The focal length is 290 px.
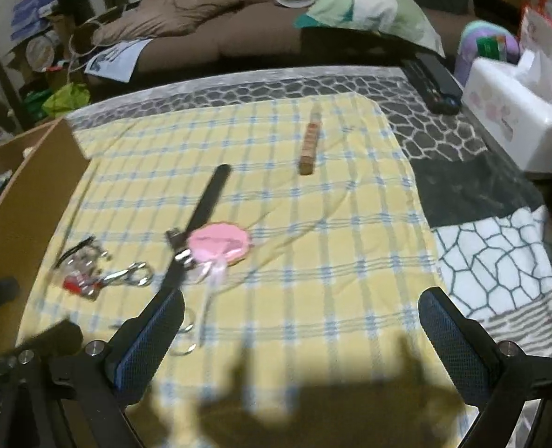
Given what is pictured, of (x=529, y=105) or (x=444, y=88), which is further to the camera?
(x=444, y=88)

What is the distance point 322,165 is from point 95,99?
1.211 m

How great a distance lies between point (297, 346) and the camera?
0.186 m

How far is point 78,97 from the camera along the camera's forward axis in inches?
40.27

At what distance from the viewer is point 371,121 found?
0.333 metres

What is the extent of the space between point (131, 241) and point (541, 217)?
42.5 cm

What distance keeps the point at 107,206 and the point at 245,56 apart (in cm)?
76.6

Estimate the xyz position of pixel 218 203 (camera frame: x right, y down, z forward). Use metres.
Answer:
(-0.057, -0.019, 0.279)

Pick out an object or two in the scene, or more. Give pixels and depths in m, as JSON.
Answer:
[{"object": "white tissue box", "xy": [517, 112], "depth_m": 0.217}, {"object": "wooden stick", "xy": [310, 145], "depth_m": 0.296}, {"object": "topper", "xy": [218, 241], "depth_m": 0.245}, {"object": "remote", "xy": [428, 83], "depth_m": 0.368}]

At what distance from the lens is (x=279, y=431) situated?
0.150 metres

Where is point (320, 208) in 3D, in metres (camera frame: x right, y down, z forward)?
(0.040, -0.014, 0.257)

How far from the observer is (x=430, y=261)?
20.8 cm

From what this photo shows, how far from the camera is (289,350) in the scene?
185 mm

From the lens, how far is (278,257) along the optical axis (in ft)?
0.763

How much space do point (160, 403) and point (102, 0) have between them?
210.1cm

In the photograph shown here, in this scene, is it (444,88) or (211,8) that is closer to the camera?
(444,88)

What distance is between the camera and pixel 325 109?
0.361 metres
